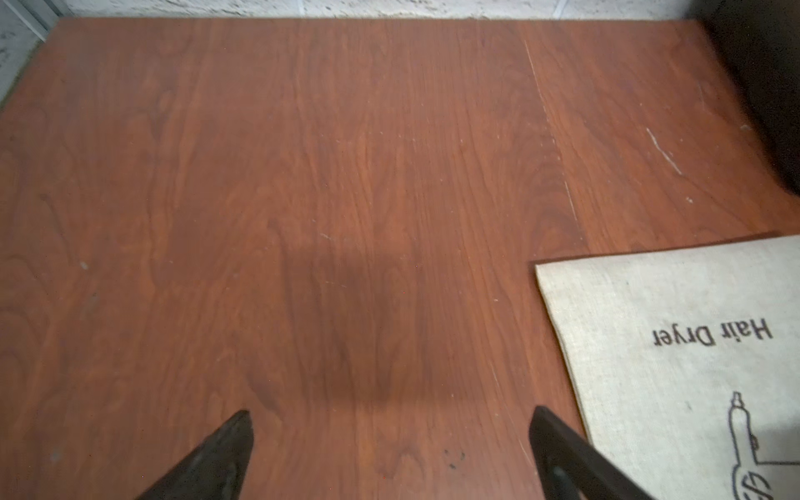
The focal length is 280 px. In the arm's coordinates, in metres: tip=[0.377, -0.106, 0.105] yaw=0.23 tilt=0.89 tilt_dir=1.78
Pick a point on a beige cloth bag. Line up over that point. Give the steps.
Beige cloth bag: at (676, 325)
Spot straight below the gripper: (391, 403)
Gap right in the image ≈ 0.202 m
Gap up in the image ≈ 0.045 m
Image right, in the arm's axes = (cos(yaw), sin(yaw)) = (cos(0.23), sin(0.23)) = (0.974, 0.228)
Image up, in the arm's axes = (-sin(yaw), cos(yaw)) = (-0.228, 0.974)
Move = gap right · image right + gap up · image up = 0.202 · (0.974, 0.228) + 0.045 · (-0.228, 0.974) = (0.186, 0.090) m
Goal = tip + move = (0.377, -0.106) + (0.186, 0.090) = (0.563, -0.016) m
Length of the move = √(0.186² + 0.090²) = 0.207 m
Lined up to begin with (within 0.02 m)? 0.207 ≥ 0.02, so no
